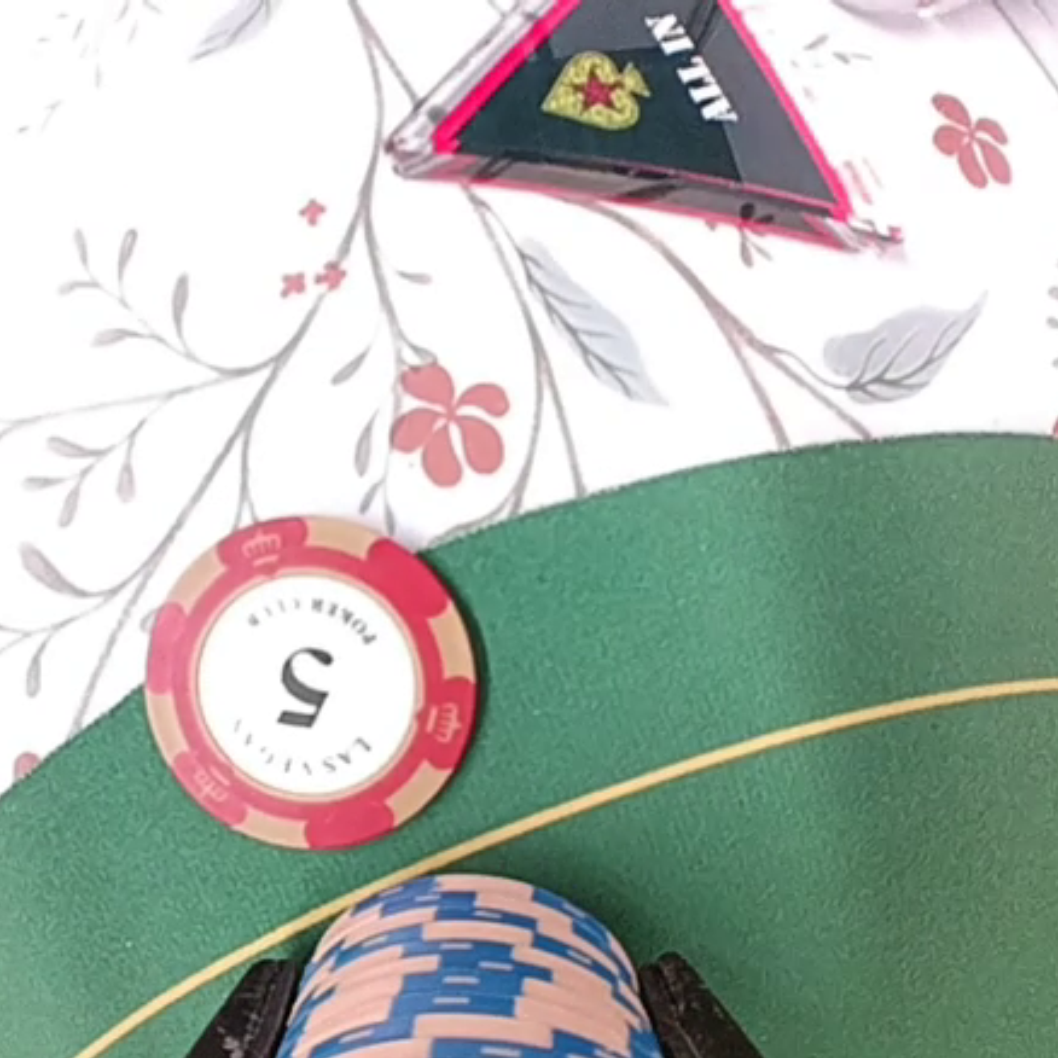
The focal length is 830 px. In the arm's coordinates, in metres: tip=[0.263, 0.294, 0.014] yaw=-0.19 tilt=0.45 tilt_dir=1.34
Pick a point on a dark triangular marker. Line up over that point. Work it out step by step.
Dark triangular marker: pixel (646, 102)
Spot straight below the gripper: (470, 978)
Gap right in the image ~ 0.027 m
Gap up in the image ~ 0.114 m
Image right, in the arm's axes = (cos(yaw), sin(yaw)) = (cos(-0.19), sin(-0.19)) = (0.982, -0.189)
Image up, in the arm's axes = (-sin(yaw), cos(yaw)) = (0.189, 0.982)
Move = gap right * image right + gap up * image up = 0.027 * (0.982, -0.189) + 0.114 * (0.189, 0.982) = (0.048, 0.107) m
Goal = tip + move = (0.263, 0.294) + (0.048, 0.107) = (0.311, 0.401) m
Distance to move = sqrt(0.048**2 + 0.107**2) = 0.117 m
Already lined up (within 0.02 m)? 0.117 >= 0.02, so no
